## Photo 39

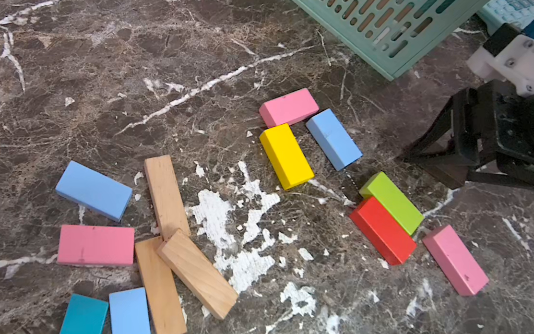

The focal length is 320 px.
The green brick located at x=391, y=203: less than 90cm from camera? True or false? True.
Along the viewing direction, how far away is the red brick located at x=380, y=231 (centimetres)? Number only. 35.6
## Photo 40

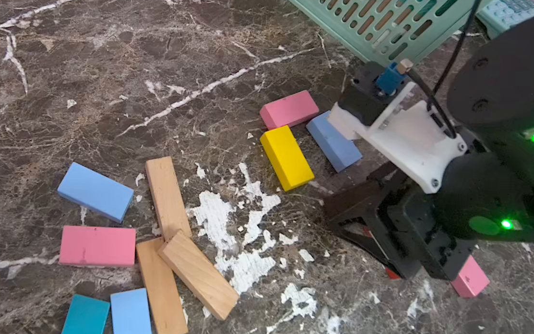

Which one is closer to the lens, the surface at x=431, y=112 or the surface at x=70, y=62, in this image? surface at x=431, y=112
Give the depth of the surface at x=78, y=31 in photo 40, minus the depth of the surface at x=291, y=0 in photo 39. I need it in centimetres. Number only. -14.6
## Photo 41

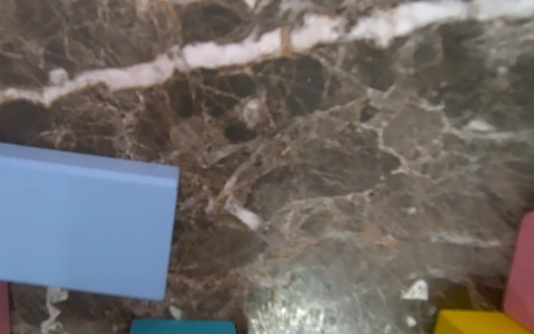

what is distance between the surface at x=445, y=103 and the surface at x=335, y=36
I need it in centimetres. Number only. 3.3
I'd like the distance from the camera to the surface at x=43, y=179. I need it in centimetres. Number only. 6.0
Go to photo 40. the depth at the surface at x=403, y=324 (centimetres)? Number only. 34.7
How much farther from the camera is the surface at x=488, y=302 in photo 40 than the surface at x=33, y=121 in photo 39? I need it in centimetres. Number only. 13.7
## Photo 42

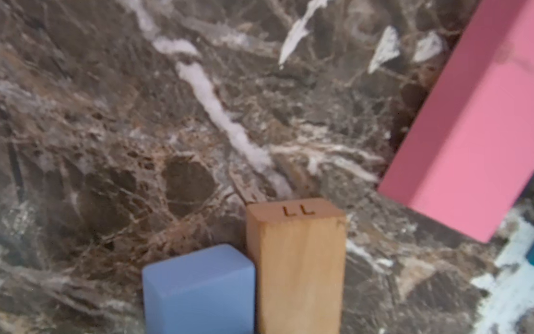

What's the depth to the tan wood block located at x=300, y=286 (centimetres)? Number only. 9.5
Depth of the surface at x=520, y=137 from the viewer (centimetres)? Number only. 10.5
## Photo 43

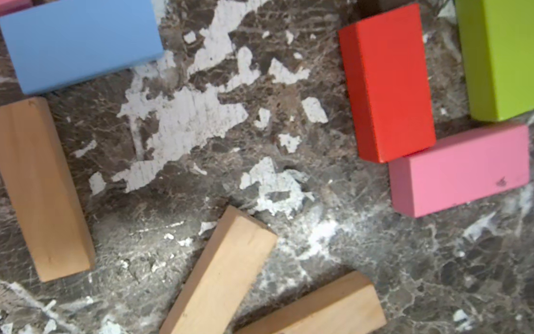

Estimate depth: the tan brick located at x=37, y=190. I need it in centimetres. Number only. 11.8
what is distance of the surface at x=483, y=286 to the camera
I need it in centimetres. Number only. 22.2
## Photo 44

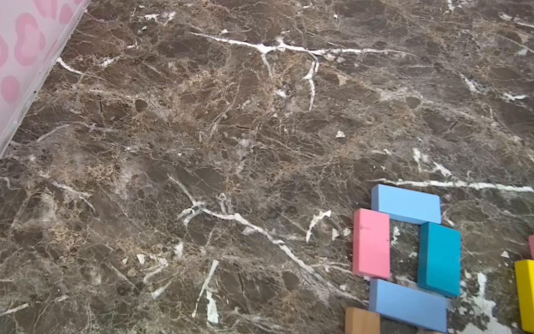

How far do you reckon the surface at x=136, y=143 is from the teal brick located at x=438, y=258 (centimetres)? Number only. 32.6
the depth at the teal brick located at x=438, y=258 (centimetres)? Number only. 36.0
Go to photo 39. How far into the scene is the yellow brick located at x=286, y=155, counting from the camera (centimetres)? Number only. 34.3
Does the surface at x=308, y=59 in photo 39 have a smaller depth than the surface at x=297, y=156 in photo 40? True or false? False.
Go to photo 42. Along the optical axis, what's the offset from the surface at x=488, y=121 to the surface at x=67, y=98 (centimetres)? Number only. -2.5
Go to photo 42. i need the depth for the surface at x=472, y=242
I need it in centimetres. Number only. 13.1
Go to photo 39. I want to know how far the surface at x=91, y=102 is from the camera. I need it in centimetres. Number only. 29.3
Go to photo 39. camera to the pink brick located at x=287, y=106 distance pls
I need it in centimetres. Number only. 37.2
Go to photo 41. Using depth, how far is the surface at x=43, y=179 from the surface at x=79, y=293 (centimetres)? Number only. 3.9
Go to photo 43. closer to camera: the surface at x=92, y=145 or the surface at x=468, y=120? surface at x=92, y=145
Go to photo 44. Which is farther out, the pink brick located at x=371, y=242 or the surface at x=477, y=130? surface at x=477, y=130
